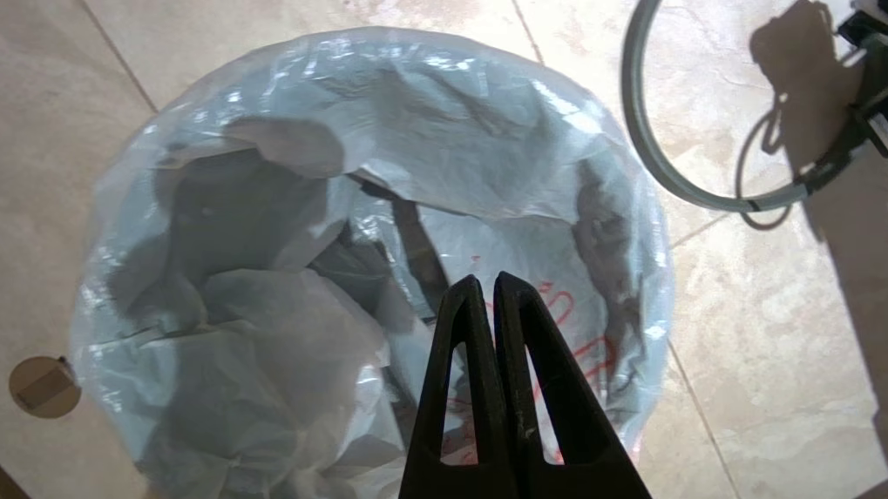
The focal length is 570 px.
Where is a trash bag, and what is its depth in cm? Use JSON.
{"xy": [381, 162], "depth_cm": 27.0}
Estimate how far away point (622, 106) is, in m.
0.50
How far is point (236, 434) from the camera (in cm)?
28.4
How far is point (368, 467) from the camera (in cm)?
30.6
